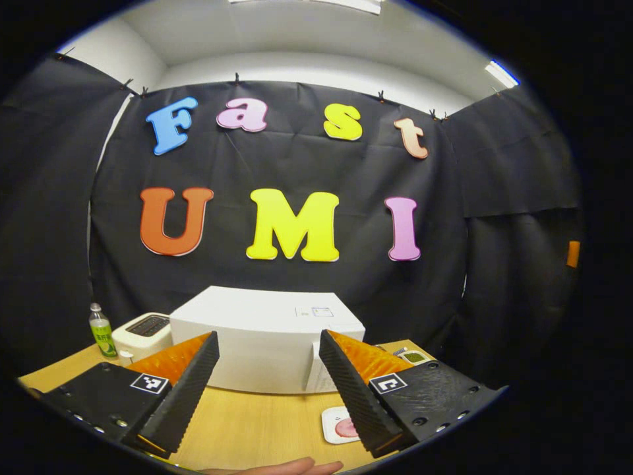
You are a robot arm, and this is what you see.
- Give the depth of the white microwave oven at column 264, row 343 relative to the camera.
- Its depth is about 0.335 m.
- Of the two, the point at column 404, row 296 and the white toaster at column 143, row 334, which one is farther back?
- I'd go with the point at column 404, row 296.
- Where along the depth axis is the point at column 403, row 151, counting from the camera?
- Roughly 0.896 m from the viewpoint.
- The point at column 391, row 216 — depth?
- Depth: 0.830 m.
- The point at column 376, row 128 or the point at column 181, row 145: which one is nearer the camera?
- That's the point at column 181, row 145.
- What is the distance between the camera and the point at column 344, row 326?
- About 0.381 m.
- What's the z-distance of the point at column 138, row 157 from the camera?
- Estimated at 0.620 m.
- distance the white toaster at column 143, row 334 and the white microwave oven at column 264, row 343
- About 0.294 m.
